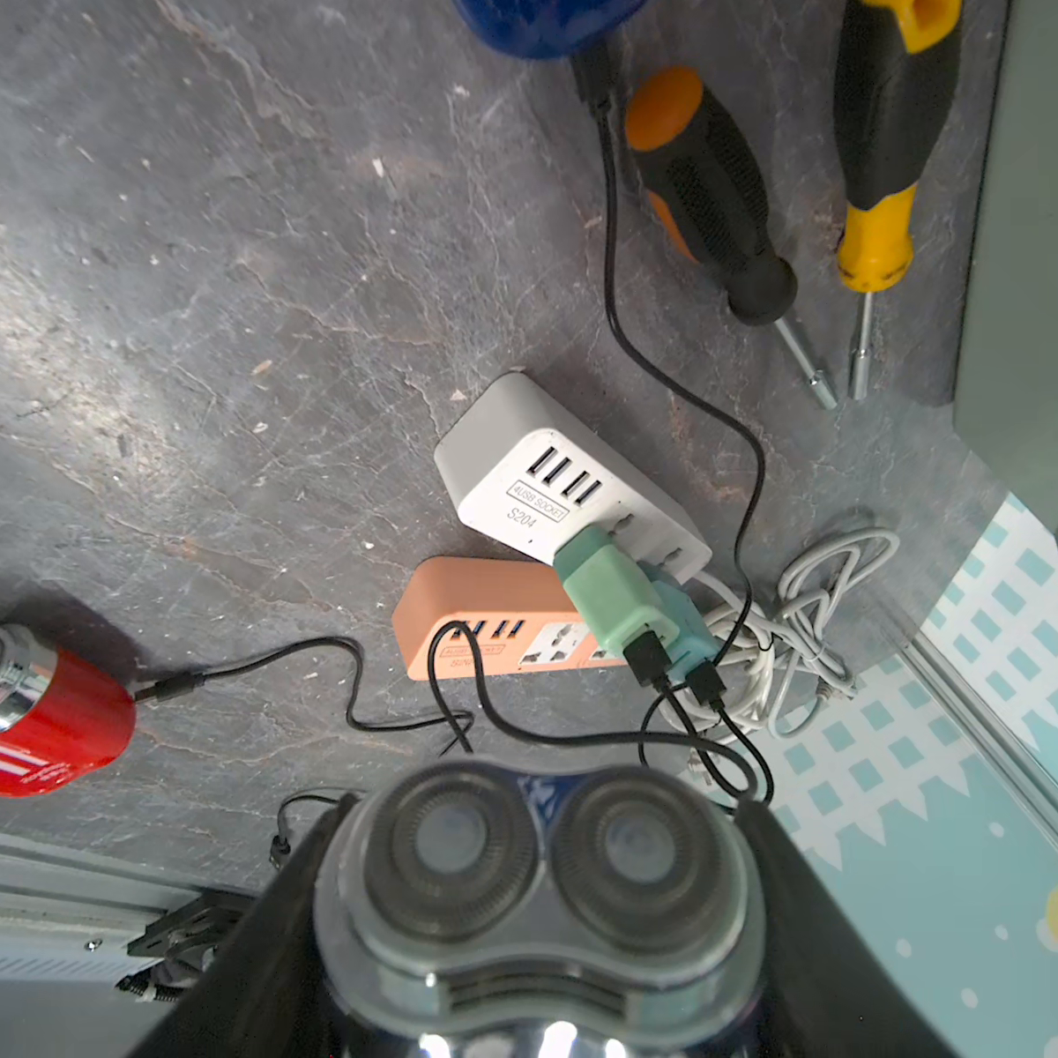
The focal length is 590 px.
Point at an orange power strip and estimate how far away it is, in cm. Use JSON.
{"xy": [504, 597], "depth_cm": 27.7}
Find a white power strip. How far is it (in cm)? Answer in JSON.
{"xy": [533, 479], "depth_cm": 21.8}
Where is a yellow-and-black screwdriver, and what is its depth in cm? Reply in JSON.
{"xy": [897, 49], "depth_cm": 16.3}
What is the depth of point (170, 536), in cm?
20.8
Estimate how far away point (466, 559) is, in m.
0.281
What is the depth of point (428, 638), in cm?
26.0
